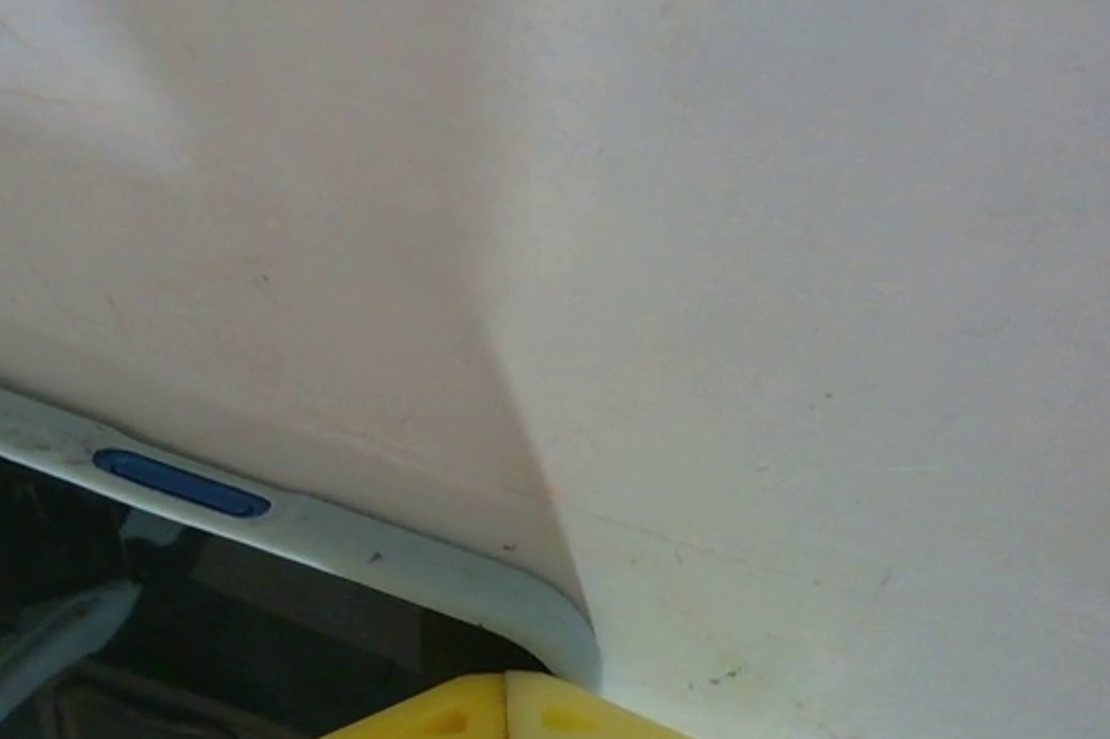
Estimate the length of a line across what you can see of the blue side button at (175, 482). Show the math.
Physical size ≈ 2.1 cm
Edge pixels: (94, 455), (265, 512)
Size in the image = √((265 - 94)² + (512 - 455)²) = 180 px
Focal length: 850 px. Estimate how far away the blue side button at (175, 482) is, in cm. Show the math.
Distance from the camera = focal length · physical size / size in the image = 850 · 2.1 / 180 = 9.9 cm
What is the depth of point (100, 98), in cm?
8.5
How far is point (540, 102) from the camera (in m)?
0.075
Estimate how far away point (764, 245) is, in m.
0.074
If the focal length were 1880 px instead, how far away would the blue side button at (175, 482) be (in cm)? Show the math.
Distance from the camera = focal length · physical size / size in the image = 1880 · 2.1 / 180 = 21.9 cm
